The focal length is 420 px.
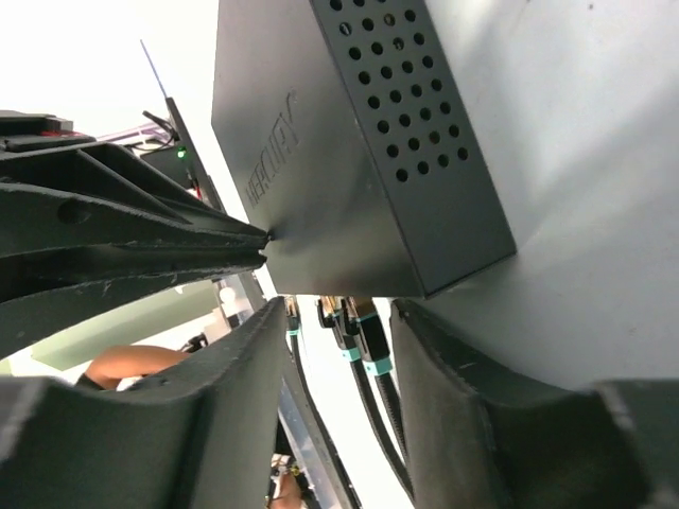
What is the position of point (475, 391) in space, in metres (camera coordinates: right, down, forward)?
(0.021, 0.022, 0.067)

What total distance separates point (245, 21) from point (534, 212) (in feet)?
0.324

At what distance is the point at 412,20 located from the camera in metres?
0.089

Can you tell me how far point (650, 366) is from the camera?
0.071m

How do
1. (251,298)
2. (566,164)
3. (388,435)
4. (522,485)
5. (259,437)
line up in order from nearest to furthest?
(522,485) → (566,164) → (259,437) → (388,435) → (251,298)

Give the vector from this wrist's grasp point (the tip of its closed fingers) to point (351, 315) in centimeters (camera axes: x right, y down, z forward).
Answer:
(0.4, 0.6, 1.1)

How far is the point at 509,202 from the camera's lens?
0.087 meters

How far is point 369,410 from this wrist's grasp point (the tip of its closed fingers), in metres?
0.065

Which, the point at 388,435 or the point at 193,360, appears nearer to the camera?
the point at 193,360

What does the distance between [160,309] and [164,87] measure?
1615 mm

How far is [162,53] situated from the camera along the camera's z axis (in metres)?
0.501

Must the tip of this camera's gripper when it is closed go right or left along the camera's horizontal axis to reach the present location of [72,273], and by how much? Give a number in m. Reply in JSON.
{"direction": "left", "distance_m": 0.091}

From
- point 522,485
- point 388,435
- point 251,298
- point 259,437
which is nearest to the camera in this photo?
point 522,485

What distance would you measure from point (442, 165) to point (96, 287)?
123 millimetres

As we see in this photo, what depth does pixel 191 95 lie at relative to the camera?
1.372ft

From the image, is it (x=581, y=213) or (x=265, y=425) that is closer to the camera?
(x=581, y=213)

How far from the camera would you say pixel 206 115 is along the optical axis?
0.381 meters

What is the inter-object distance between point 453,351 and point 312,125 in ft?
0.207

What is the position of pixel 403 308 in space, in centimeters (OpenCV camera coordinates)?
(1.8, 1.6, 12.9)

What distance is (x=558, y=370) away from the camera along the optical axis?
0.091m

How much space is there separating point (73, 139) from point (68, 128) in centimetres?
1.2

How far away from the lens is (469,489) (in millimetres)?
64

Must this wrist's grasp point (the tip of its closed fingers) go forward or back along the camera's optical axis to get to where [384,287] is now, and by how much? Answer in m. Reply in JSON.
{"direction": "back", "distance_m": 0.050}

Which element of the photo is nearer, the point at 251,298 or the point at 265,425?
the point at 265,425

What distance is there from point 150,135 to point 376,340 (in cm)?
50.6

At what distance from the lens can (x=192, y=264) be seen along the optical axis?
16.6 centimetres

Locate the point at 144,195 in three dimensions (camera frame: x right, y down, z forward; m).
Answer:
(-0.077, -0.024, 0.160)
